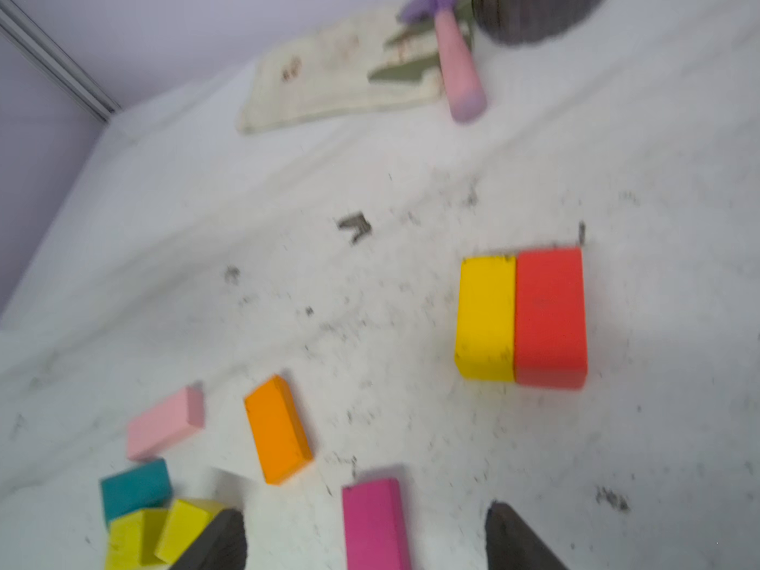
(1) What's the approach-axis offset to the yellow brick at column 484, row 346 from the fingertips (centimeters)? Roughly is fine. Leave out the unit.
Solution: 9
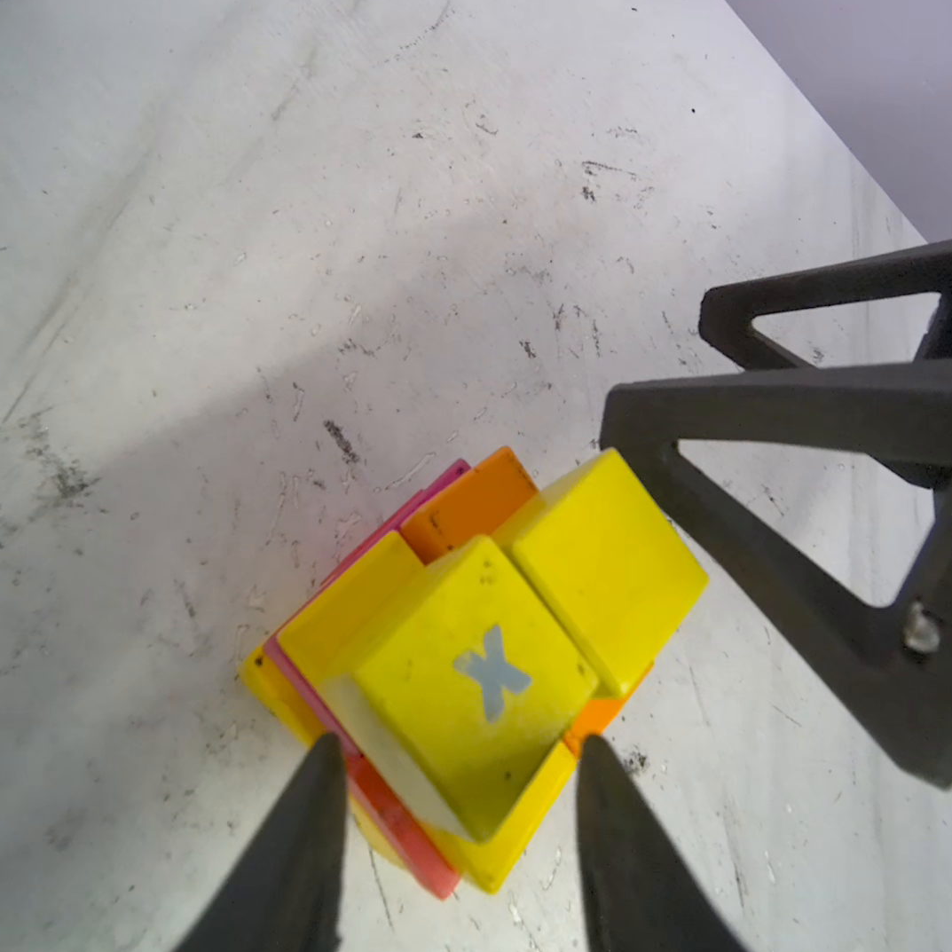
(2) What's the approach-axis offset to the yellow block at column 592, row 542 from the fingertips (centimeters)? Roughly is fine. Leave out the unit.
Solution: 2
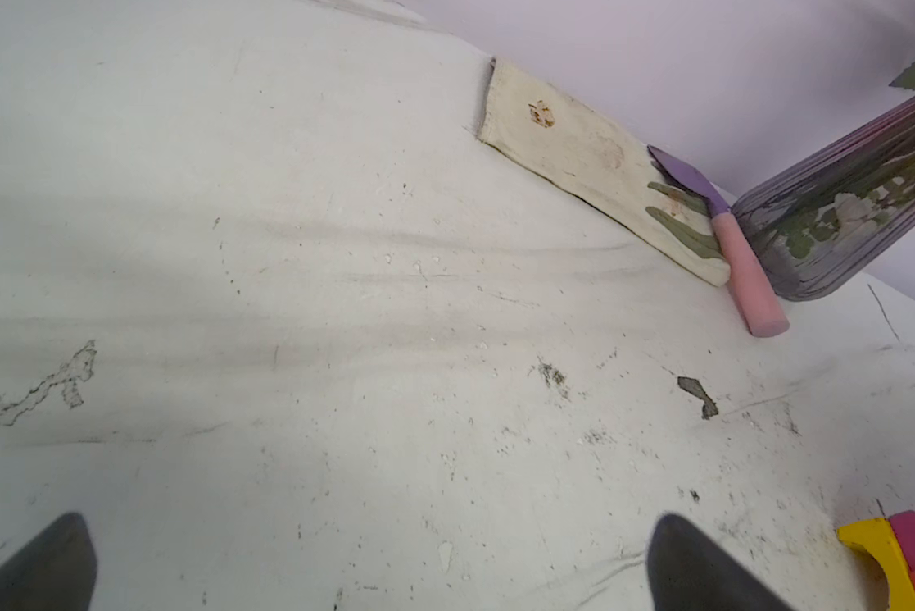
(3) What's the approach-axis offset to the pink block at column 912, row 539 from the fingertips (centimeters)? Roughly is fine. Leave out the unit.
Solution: 14
